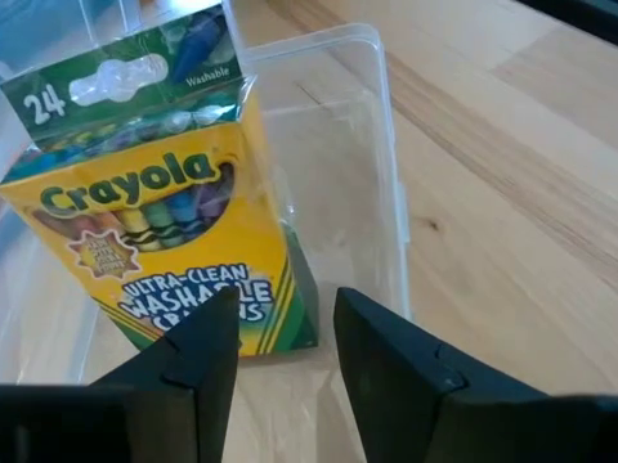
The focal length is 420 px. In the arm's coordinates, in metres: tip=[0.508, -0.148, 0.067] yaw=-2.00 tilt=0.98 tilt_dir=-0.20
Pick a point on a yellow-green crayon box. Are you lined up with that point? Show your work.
Yellow-green crayon box: at (142, 197)
Where the gripper would land if lowered vertically: (335, 376)
Gap right in the image: about -0.034 m
Gap up in the image: about 0.028 m
Image right, in the arm's axes = (cos(yaw), sin(yaw)) = (cos(-2.00), sin(-2.00)) = (-0.416, -0.909)
Image up, in the arm's axes = (-sin(yaw), cos(yaw)) = (0.909, -0.416)
Move = gap right * image right + gap up * image up = -0.034 * (-0.416, -0.909) + 0.028 * (0.909, -0.416) = (0.040, 0.019) m
New position = tip + move = (0.508, -0.148) + (0.040, 0.019) = (0.548, -0.129) m
Length of the move = sqrt(0.040^2 + 0.019^2) = 0.044 m
Lined up (within 0.02 m)? 0.044 >= 0.02, so no
